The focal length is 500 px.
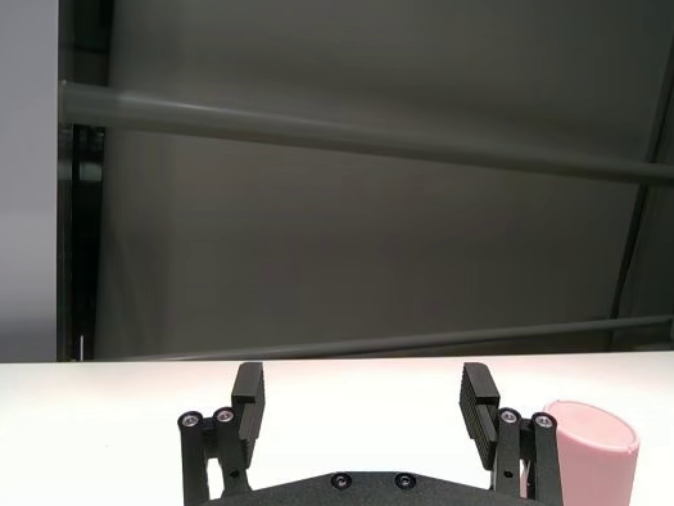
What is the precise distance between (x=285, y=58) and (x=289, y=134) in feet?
0.826

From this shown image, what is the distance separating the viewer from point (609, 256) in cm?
135.9

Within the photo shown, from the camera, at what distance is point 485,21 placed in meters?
1.024

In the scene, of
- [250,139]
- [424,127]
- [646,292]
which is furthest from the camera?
[646,292]

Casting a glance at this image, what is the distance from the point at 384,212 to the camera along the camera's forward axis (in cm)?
102.8

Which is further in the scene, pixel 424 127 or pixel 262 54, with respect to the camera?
pixel 424 127

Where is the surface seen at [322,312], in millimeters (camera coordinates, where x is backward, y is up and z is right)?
(-1031, -121, -29)

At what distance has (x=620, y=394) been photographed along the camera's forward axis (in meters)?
0.530

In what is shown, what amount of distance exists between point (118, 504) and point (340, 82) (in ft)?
2.593

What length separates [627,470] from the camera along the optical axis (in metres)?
0.258

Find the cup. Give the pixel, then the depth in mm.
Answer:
(588, 473), 259 mm

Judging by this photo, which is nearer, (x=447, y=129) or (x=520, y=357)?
(x=520, y=357)

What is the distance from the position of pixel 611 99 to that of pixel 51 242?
127.4 centimetres

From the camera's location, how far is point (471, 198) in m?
1.119

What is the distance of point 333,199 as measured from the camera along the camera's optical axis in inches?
38.21

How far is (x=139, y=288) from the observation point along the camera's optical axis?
0.867 metres

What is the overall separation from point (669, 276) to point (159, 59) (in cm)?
145.0

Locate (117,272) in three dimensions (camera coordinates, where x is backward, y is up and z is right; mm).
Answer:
(-855, -34, -374)
